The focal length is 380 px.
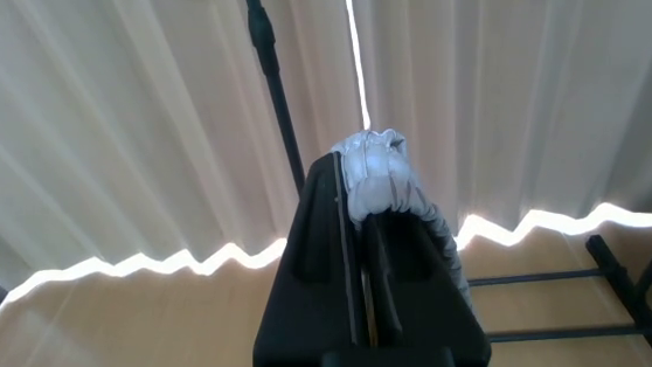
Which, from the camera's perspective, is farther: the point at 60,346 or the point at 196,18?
the point at 60,346

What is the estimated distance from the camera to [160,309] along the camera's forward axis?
1.140 metres

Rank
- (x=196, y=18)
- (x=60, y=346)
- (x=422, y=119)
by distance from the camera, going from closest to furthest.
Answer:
(x=196, y=18), (x=422, y=119), (x=60, y=346)

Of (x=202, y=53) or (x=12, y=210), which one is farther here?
(x=12, y=210)

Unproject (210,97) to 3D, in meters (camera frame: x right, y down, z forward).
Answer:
(-0.274, -0.203, 0.882)

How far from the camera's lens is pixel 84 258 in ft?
4.248

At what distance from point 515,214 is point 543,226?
0.116 metres

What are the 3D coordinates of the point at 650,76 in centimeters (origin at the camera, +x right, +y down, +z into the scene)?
(69.7, -23.1, 82.3)

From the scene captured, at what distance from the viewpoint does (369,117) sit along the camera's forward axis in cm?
90.6

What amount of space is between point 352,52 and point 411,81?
156 mm

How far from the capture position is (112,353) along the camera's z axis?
1053 millimetres

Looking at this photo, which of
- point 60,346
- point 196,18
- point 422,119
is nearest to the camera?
point 196,18

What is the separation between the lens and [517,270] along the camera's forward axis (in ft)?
3.452

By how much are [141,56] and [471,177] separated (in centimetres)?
87.1

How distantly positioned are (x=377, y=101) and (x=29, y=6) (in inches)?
29.65

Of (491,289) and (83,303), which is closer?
(491,289)

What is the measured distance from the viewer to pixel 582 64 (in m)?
0.819

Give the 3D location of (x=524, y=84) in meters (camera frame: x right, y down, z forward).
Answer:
(0.438, -0.221, 0.847)

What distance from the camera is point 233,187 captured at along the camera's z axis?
1062 mm

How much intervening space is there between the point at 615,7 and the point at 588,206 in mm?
547

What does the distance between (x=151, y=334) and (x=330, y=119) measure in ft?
2.633

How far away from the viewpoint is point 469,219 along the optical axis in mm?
1141

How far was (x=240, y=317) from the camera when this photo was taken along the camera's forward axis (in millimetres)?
1077
